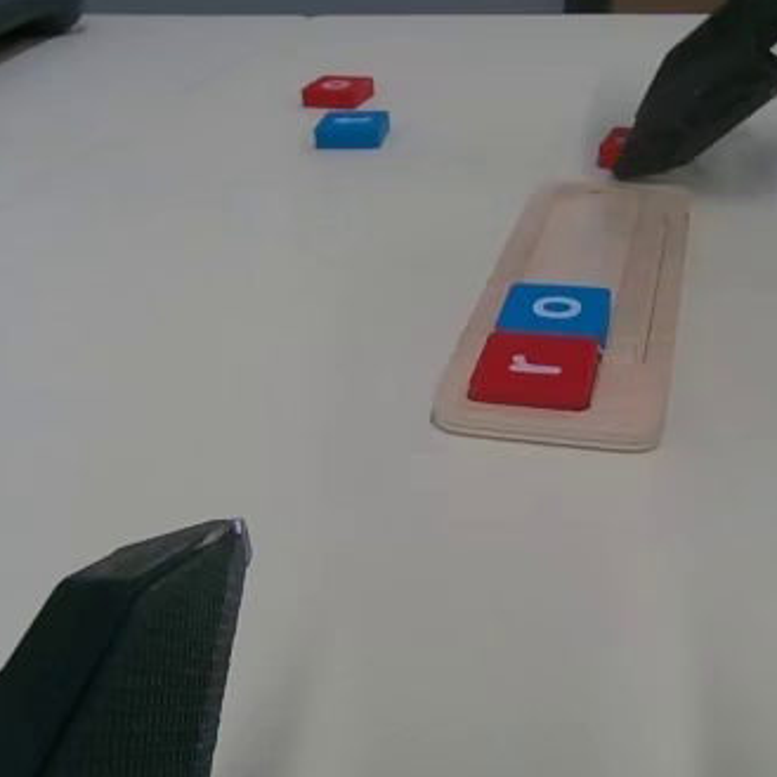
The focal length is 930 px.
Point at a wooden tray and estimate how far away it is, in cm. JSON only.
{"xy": [610, 234], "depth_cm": 34.5}
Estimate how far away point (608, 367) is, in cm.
26.6
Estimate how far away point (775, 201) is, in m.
0.377
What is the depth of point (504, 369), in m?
0.256
